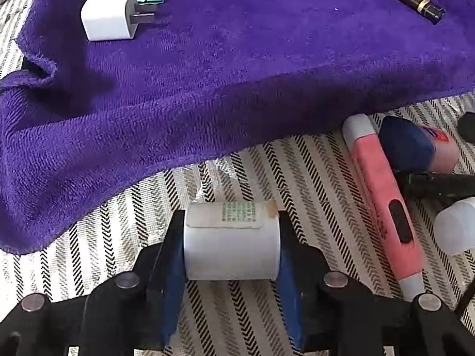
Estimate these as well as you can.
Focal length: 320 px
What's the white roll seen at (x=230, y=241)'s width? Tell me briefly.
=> That'd be about 1.2 inches.
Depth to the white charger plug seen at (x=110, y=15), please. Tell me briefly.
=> 6.4 inches from the camera.
